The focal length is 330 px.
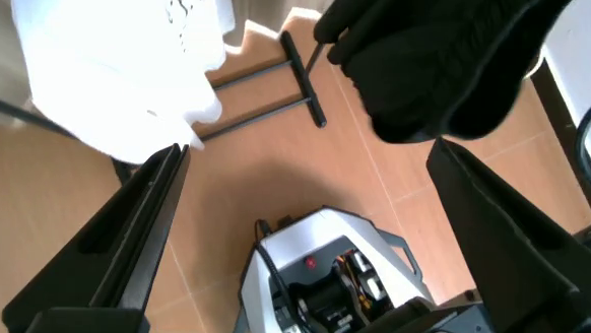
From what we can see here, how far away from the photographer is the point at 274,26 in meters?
1.24

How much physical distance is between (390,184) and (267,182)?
1.541 ft

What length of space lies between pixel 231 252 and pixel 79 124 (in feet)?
3.05

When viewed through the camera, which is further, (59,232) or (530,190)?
(530,190)

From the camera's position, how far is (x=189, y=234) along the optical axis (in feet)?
3.84

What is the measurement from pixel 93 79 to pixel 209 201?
93.1 cm

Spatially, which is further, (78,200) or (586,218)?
(586,218)

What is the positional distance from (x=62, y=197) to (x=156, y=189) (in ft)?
4.14

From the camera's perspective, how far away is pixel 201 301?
114.9cm

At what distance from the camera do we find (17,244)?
1097 mm

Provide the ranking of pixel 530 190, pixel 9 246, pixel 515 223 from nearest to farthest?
pixel 515 223
pixel 9 246
pixel 530 190

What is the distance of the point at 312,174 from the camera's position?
1.25 meters

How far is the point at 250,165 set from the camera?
122.5 centimetres

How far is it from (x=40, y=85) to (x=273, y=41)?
3.750ft

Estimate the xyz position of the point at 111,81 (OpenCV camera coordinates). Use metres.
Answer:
(-0.179, -0.083, 0.315)

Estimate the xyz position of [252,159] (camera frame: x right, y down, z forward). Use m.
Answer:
(-0.157, -0.027, 1.229)

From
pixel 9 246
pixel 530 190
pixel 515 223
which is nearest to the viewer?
pixel 515 223

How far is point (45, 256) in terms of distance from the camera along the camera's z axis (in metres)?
1.11

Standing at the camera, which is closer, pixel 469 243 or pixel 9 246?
pixel 469 243

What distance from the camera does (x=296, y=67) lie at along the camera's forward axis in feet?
4.15

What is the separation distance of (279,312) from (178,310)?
0.42 meters

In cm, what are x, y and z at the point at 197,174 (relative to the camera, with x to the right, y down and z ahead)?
(-35.4, 2.6, 119.8)

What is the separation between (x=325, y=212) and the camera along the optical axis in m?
0.99
